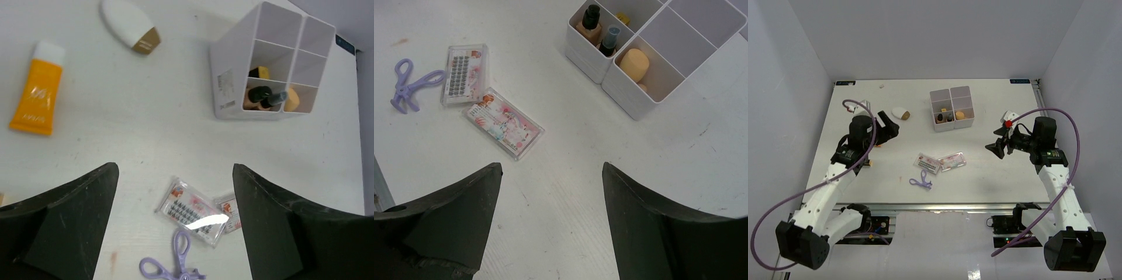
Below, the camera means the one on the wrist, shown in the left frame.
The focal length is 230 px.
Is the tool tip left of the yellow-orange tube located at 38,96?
Nope
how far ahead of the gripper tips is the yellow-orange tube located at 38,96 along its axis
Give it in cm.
13.4
